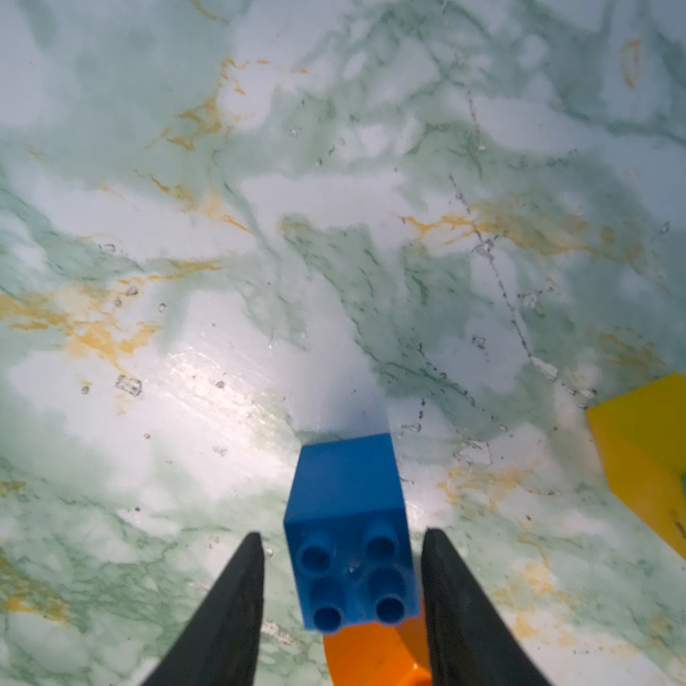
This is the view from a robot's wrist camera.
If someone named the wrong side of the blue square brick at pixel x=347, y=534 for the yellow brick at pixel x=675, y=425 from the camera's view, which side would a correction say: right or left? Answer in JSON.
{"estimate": "right"}

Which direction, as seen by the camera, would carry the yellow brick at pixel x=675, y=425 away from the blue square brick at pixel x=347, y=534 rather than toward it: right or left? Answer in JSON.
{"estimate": "right"}

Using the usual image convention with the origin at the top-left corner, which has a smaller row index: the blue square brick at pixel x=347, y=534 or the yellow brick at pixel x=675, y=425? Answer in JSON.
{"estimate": "the yellow brick"}

